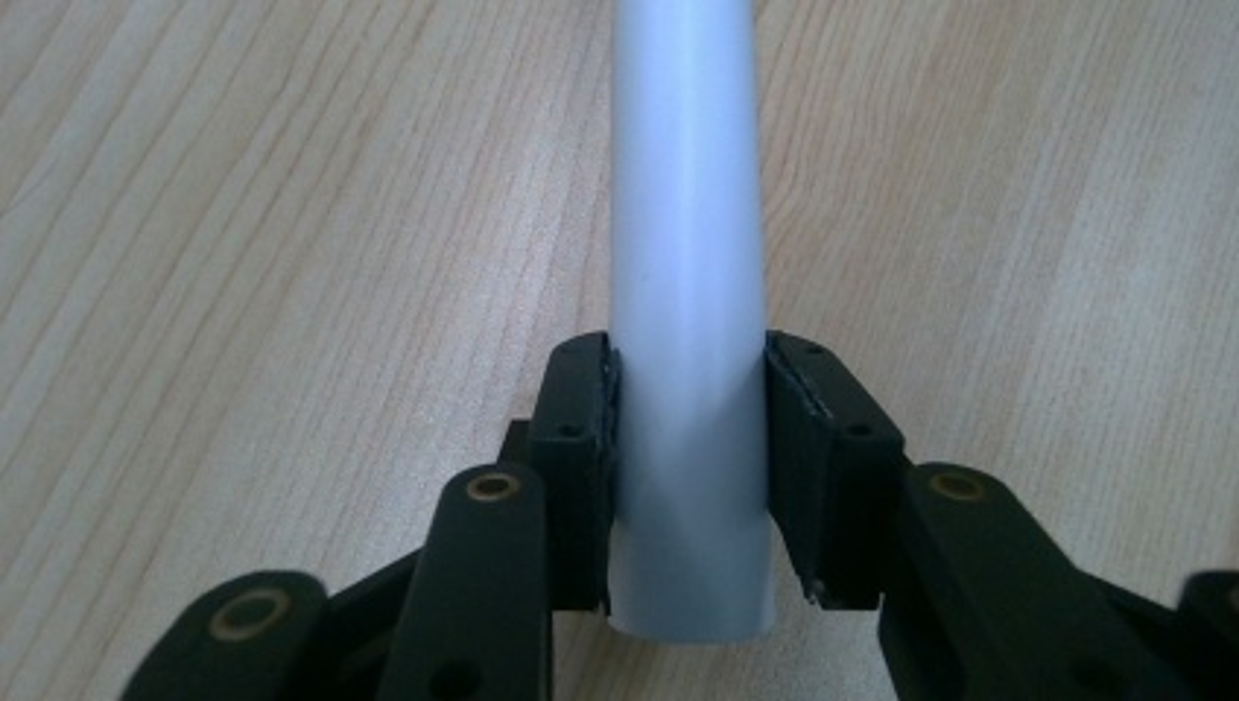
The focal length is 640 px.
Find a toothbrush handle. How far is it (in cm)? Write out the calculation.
Pixel: (688, 293)
Opposite edges: (612, 321), (764, 320)
Size in pixels = √((764 − 612)² + (321 − 320)²) = 152 px
Physical size ≈ 2.2 cm
Distance from the camera = focal length × physical size ÷ size in pixels = 640 × 2.2 ÷ 152 = 9.3 cm
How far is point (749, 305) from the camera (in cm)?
9.0
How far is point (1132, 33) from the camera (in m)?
0.129
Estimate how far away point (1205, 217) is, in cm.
12.5
